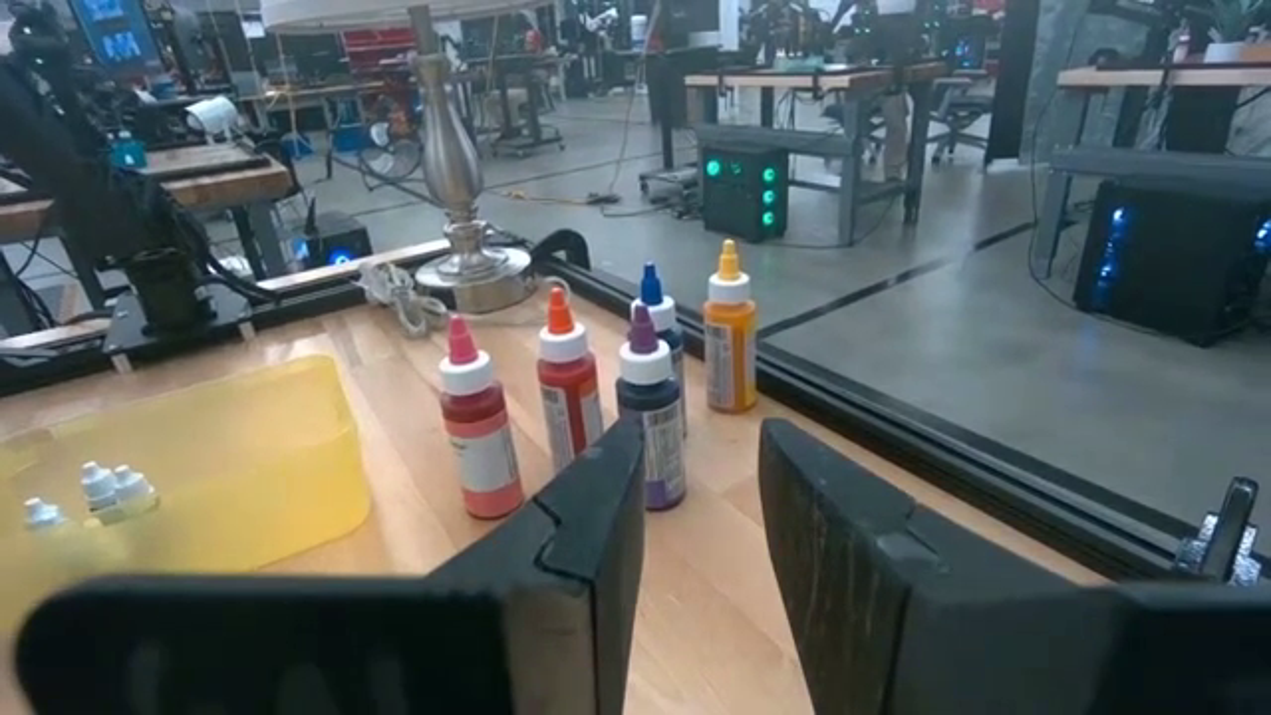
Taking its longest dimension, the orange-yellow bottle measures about five inches.
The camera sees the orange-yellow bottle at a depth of seventeen inches.
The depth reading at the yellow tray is thirteen inches.
